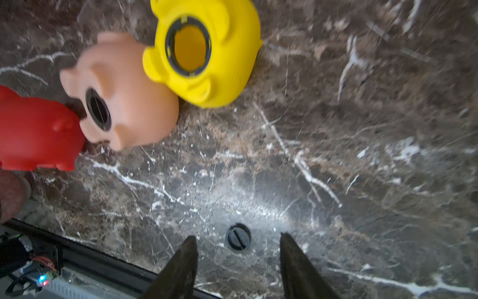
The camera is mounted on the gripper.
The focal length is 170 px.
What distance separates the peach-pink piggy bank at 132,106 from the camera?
169mm
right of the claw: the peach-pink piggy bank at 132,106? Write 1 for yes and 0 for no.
0
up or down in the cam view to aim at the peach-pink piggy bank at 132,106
up
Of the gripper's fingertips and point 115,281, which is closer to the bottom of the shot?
point 115,281
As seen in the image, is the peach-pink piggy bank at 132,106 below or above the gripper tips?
above
